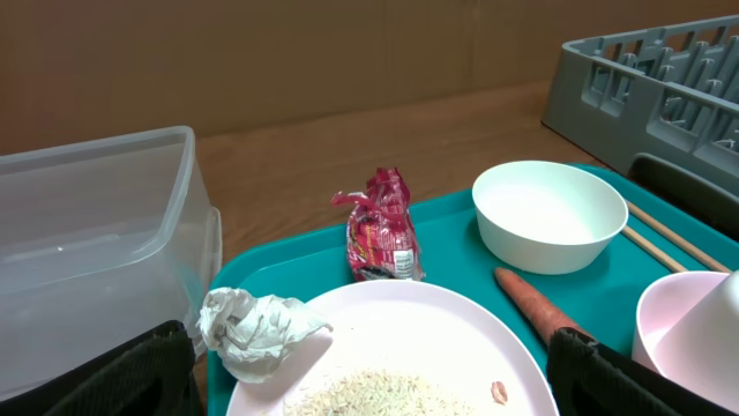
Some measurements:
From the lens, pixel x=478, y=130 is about 21.0 in away.
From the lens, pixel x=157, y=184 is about 14.5 in away.
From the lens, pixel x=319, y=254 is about 13.6 in away.
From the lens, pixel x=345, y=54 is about 22.3 in away.
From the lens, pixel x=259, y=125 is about 23.6 in away.
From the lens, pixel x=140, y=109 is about 21.5 in away.
